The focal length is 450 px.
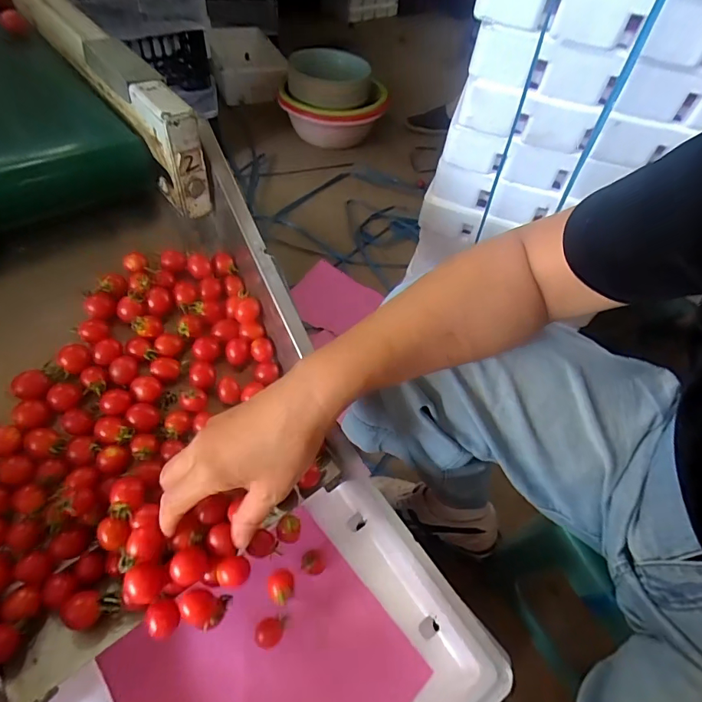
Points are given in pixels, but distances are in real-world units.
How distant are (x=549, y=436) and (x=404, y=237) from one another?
0.894 meters

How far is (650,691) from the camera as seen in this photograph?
0.347 meters

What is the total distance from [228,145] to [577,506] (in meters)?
1.236

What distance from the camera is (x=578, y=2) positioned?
0.476 meters

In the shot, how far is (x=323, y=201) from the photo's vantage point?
4.163 ft

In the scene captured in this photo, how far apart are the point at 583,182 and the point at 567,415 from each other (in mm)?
348

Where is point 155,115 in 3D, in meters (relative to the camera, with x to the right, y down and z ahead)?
(-0.172, -0.207, 0.390)

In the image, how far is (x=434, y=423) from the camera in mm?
425

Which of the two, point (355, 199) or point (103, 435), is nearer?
point (103, 435)

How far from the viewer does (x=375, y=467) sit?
0.796 m

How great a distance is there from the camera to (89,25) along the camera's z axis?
461 millimetres

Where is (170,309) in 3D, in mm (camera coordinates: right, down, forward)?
(-180, -42, 445)

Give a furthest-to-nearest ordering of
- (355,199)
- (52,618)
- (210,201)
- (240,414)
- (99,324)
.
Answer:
(355,199)
(210,201)
(99,324)
(52,618)
(240,414)

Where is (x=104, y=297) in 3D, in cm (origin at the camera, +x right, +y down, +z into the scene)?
(-23.2, -5.0, 41.9)

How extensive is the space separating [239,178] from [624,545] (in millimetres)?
1268

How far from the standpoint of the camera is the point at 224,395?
0.436 m

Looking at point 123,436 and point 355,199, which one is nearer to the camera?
point 123,436

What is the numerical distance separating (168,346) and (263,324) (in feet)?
0.310

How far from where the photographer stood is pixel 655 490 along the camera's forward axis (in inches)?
15.25

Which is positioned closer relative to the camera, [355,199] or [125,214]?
[125,214]

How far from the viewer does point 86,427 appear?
385mm

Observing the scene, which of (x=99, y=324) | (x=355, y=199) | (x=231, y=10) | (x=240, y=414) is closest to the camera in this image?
(x=240, y=414)

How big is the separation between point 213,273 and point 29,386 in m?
0.193
